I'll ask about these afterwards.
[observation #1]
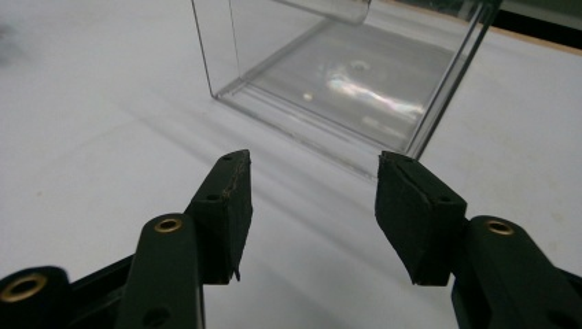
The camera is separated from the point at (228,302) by 14.1 cm.
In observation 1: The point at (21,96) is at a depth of 23.3 cm.
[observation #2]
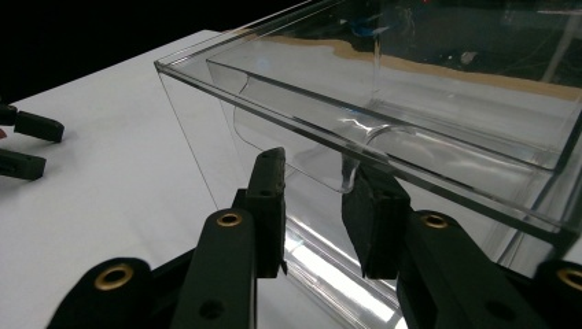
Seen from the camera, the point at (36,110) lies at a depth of 40.8 cm.
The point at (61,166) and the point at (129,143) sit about 6.6 cm from each other.
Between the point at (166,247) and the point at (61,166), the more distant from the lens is the point at (61,166).
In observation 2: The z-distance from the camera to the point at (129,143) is 30.9 cm.
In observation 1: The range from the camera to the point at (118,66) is 26.5 cm.
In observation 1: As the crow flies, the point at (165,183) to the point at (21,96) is 15.8 cm.
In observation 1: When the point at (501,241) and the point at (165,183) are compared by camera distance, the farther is the point at (165,183).
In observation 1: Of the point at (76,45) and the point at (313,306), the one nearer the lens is the point at (313,306).
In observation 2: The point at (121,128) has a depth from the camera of 33.6 cm.
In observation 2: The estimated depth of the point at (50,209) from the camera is 24.6 cm.
